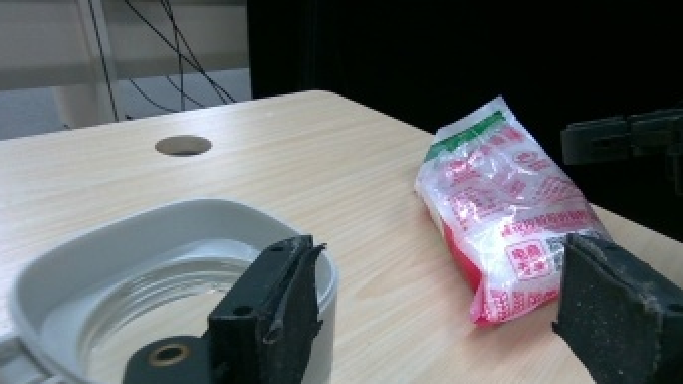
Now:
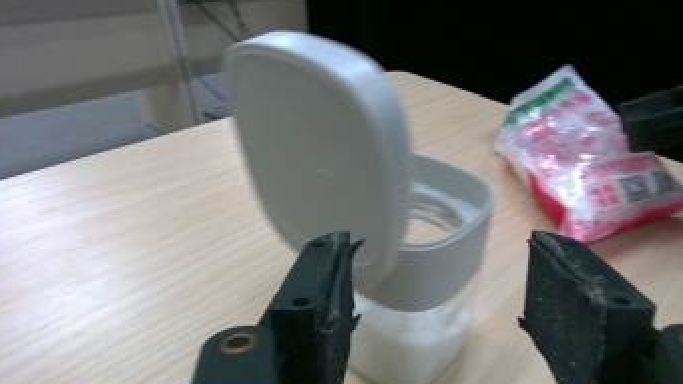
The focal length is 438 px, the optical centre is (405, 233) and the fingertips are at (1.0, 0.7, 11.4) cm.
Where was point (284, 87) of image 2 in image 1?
out of view
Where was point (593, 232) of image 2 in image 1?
[511, 307]
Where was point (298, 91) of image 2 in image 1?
out of view
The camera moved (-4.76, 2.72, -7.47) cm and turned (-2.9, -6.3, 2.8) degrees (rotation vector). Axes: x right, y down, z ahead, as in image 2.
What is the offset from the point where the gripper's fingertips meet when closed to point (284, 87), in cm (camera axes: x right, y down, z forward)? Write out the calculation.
Match in image 1: out of view, so can't triangulate
Estimated depth ≈ 13.1 cm
Right of the camera = (x - centre x) · depth / focal length = (284 - 405) · 13.1 / 438 = -3.6 cm
Down from the camera = (y - centre y) · depth / focal length = (87 - 233) · 13.1 / 438 = -4.4 cm
From the fingertips = (right, down, depth) - fingertips = (-3.6, -4.4, 13.1) - (1.0, 0.7, 11.4) = (-4.6, -5.1, 1.7) cm
Would the fingertips close on that exact spot? no
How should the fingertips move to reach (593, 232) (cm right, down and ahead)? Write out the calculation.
Match in image 1: (511, 307)
Lens distortion: small
With the camera's turn undone = (511, 307) rotated by (2.9, 6.3, -2.8) degrees = (566, 280)
Parallax in y = 280 - 232 = 48 px
Pixels from centre = 280 - 233 = 47 px
Depth = (focal length · move down - pixels from centre · move ahead) / parallax = (438 · 2.72 - 47 · (-7.47)) / 48 = (1191.36 - (-351.09)) / 48 = 1542.45 / 48 = 32.1 cm
Right of the camera = (x - centre x) · depth / focal length = (593 - 405) · 32.1 / 438 = 13.8 cm
Down from the camera = (y - centre y) · depth / focal length = (232 - 233) · 32.1 / 438 = -0.1 cm
From the fingertips = (right, down, depth) - fingertips = (13.8, -0.1, 32.1) - (1.0, 0.7, 11.4) = (12.8, -0.8, 20.7) cm
Would the fingertips close on that exact spot? no
